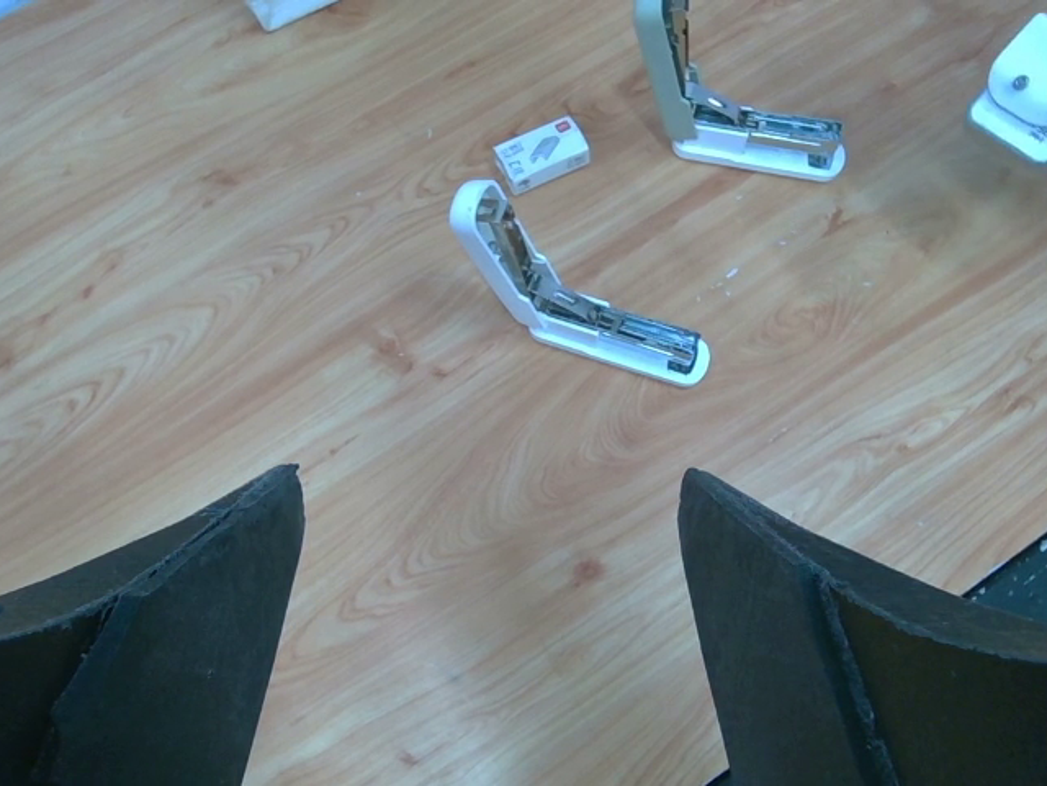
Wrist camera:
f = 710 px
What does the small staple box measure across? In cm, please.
3.4 cm
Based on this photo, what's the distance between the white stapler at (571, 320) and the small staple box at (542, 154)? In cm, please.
12.2 cm
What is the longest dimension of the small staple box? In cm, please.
5.6 cm
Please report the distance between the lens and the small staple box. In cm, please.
44.5 cm
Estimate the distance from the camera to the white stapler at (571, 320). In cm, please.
39.4 cm
